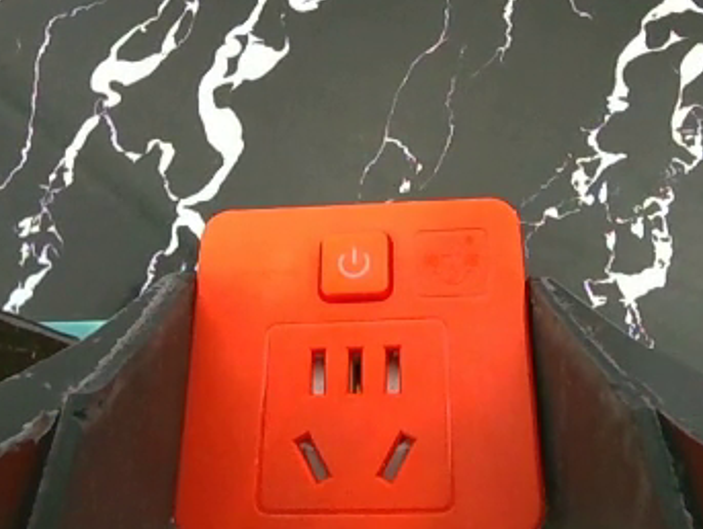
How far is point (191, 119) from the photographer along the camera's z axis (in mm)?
264

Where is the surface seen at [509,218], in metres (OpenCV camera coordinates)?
(0.028, -0.008, 0.141)

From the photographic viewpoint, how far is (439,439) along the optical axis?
12.8cm

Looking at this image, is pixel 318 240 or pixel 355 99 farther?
pixel 355 99

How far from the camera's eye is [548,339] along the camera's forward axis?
0.127 meters

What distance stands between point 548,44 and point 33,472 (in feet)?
0.706

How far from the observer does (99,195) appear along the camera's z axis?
261 millimetres

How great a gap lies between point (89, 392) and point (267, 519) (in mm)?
43

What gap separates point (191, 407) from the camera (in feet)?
0.443

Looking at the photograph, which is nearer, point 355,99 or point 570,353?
point 570,353

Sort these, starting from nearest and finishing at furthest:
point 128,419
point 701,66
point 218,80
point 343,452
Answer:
point 128,419 < point 343,452 < point 701,66 < point 218,80

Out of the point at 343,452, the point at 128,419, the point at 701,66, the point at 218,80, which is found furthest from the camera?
the point at 218,80

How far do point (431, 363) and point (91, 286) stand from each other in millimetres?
153

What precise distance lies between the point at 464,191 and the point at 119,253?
0.109m

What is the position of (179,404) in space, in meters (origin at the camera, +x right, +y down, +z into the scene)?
(-0.028, 0.022, 0.133)

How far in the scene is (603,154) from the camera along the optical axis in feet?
0.777

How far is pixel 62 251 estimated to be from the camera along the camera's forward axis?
25.8 cm

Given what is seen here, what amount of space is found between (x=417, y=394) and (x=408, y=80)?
0.147m

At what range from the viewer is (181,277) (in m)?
0.145

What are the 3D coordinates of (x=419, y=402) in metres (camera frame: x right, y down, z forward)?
(0.011, 0.022, 0.130)

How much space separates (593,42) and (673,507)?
200 mm

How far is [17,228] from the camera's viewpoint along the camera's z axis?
26.3 centimetres

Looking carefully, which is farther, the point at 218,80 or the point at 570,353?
the point at 218,80
